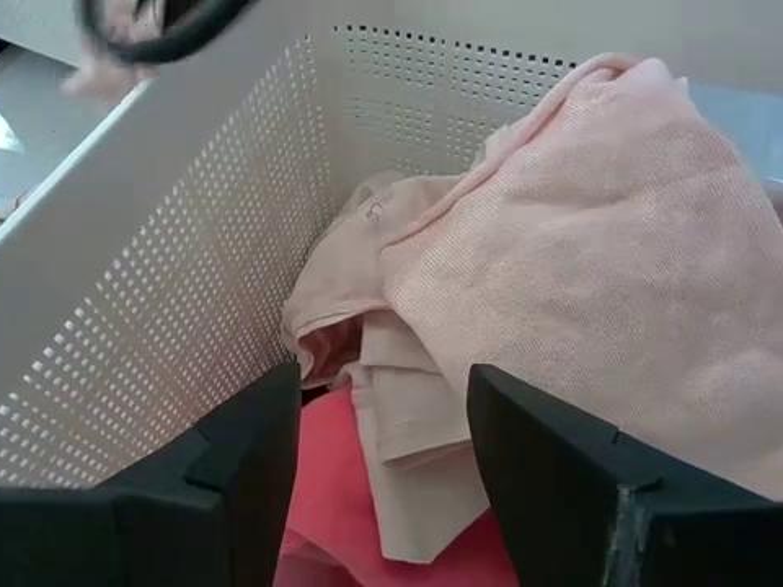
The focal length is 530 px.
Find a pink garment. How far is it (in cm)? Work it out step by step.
Location: (597, 271)
Edges: (488, 150), (767, 454)
Apparent size = sqrt((767 - 488)^2 + (454 - 150)^2) = 413 px
Physical size: about 10.3 cm
Depth = focal length * physical size / apparent size = 530 * 10.3 / 413 = 13.2 cm
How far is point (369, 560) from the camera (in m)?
0.14
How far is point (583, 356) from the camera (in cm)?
12.7
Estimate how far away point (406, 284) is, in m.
0.15
